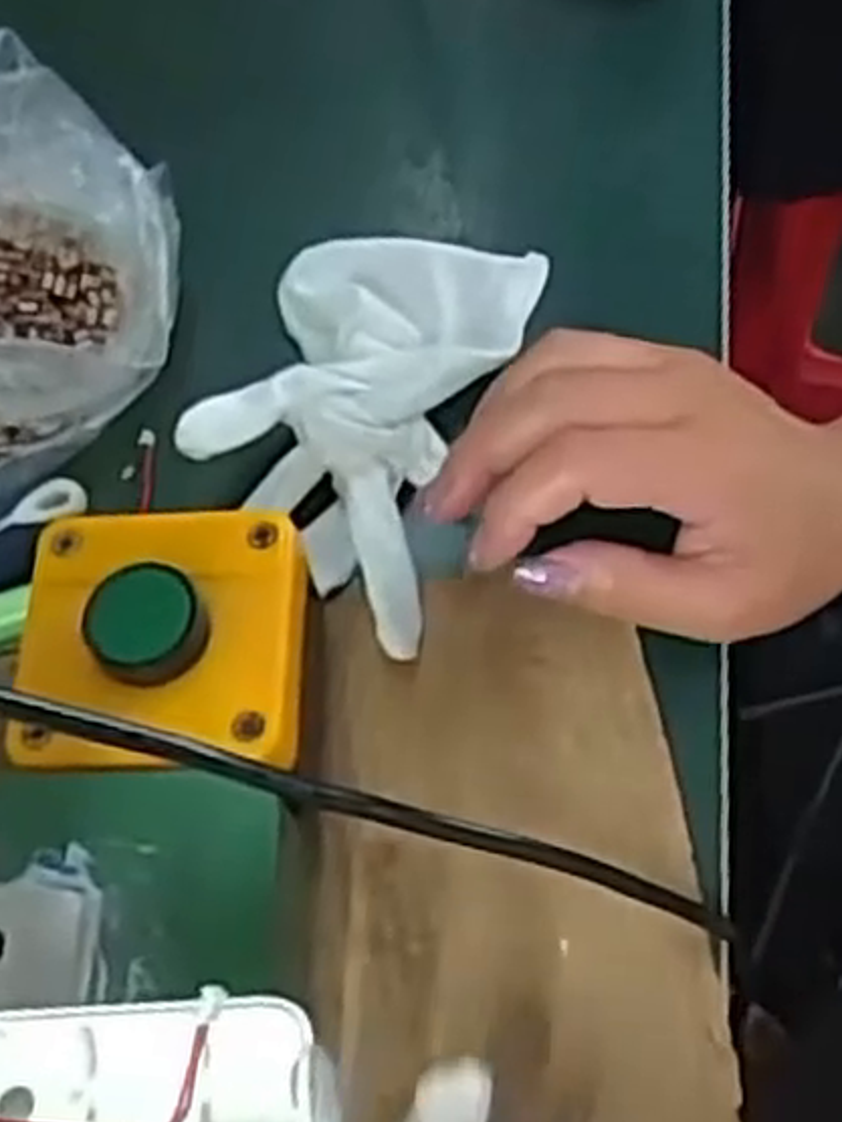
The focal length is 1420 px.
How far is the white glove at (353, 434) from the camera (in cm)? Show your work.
Endpoints: (535, 253), (394, 662)
True span ≈ 13.2 cm
Apparent span = sqrt((535 - 394)^2 + (662 - 253)^2) = 433 px
Depth = focal length * true span / apparent span = 1420 * 13.2 / 433 = 43.3 cm
